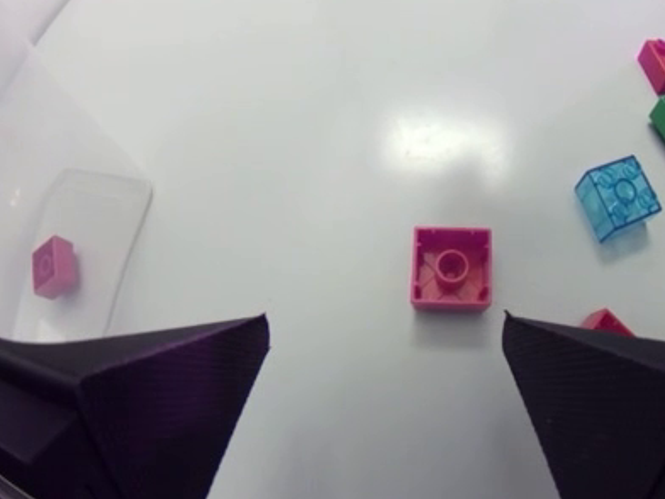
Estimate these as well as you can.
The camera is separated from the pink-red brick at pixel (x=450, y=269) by 0.15 m.
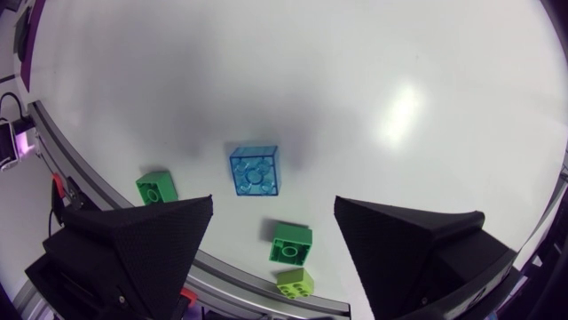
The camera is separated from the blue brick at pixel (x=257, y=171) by 0.14 m.
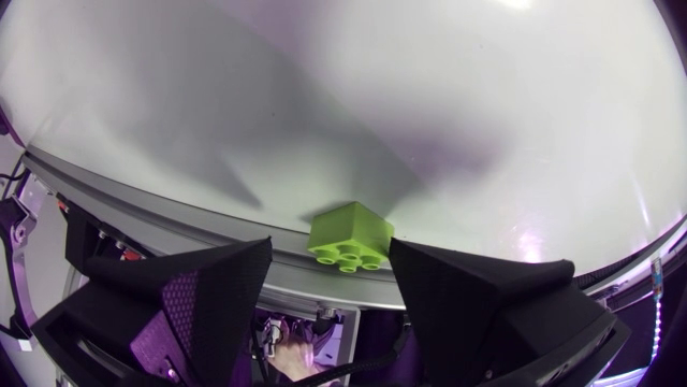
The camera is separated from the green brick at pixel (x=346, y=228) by 0.11 m.
